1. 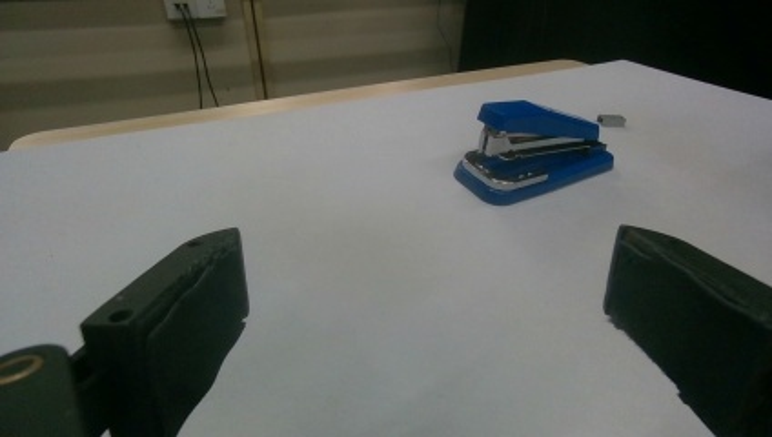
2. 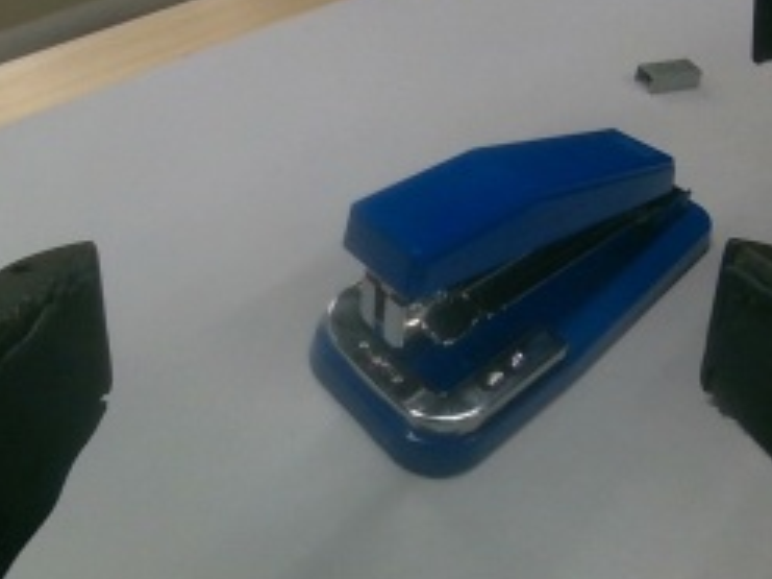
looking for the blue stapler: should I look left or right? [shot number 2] right
